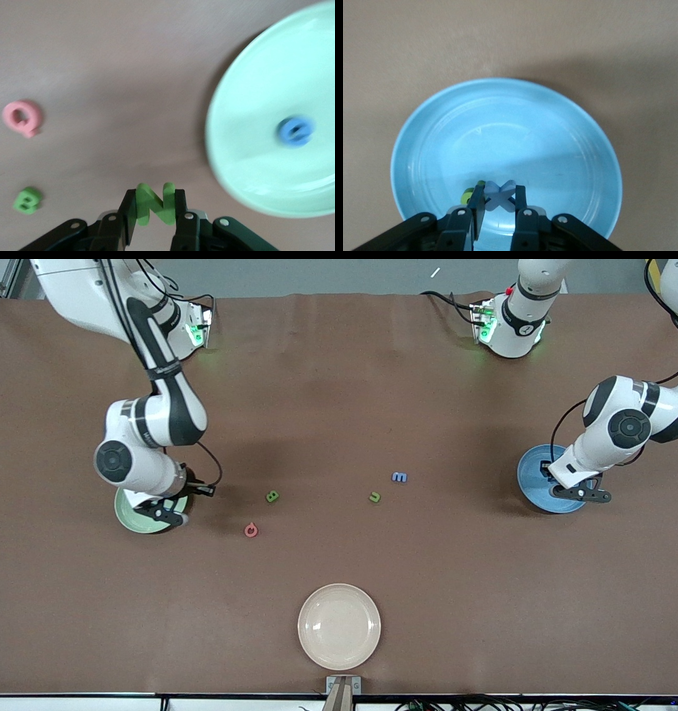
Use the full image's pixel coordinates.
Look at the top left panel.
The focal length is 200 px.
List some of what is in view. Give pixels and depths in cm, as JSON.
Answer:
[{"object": "mint plate", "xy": [261, 167], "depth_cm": 21.8}]

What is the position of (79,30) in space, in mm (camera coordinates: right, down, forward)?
(-81, -88, 183)

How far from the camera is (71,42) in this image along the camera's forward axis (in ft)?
0.611

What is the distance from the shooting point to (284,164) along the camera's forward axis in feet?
0.710

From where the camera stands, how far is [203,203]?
24.0cm

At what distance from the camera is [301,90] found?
19.1 centimetres

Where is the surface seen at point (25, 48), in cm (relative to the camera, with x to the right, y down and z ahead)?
(-13.5, -7.3, 19.0)

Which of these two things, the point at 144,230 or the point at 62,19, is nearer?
the point at 62,19

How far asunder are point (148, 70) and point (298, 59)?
13.8 cm

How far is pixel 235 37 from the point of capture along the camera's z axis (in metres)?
0.181

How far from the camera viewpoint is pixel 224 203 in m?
0.239

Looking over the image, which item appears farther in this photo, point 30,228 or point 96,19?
point 30,228

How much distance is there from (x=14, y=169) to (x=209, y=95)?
0.777 ft

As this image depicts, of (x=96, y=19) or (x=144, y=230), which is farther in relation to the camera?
(x=144, y=230)

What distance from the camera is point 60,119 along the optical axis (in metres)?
0.212

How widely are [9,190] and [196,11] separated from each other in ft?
0.950

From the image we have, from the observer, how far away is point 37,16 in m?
0.180

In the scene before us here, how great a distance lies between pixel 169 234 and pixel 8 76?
0.836 ft
